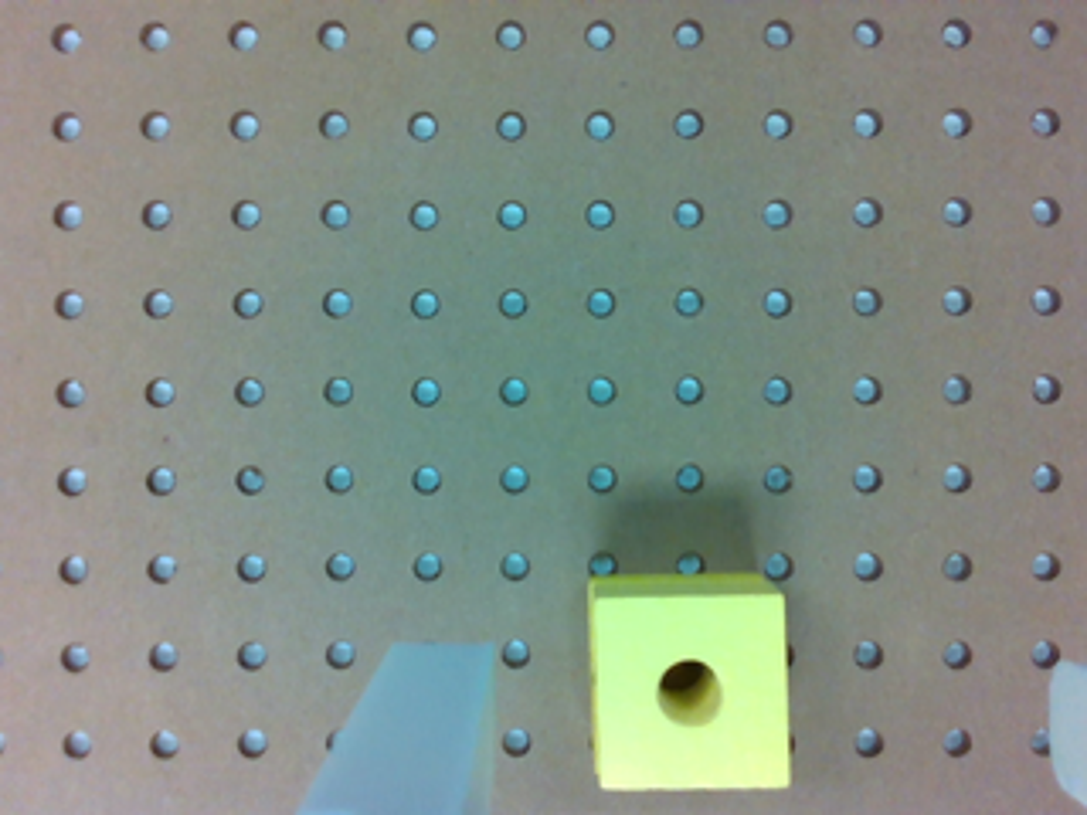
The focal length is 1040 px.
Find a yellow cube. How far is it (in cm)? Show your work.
Position in the image: (687, 650)
Edges: (594, 683), (787, 679)
Apparent span = √((787 − 594)² + (683 − 679)²) = 193 px
Physical span ≈ 5.0 cm
Distance from the camera = focal length × physical span ÷ apparent span = 1040 × 5.0 ÷ 193 = 26.9 cm
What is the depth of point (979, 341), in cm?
29.8
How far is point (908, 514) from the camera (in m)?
0.298
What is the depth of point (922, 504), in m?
0.298
